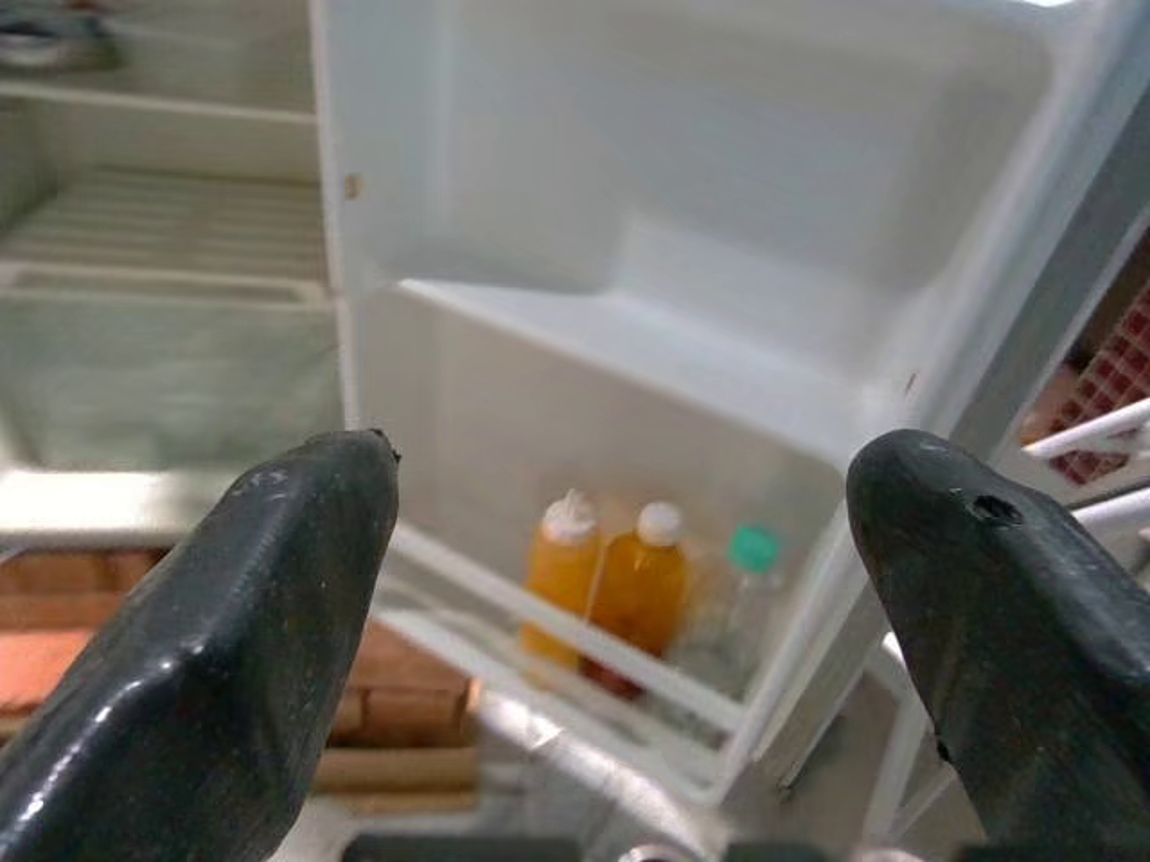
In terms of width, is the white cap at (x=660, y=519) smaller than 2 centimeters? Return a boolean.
false
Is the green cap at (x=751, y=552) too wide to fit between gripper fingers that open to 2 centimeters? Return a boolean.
true
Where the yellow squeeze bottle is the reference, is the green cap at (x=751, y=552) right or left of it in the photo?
right
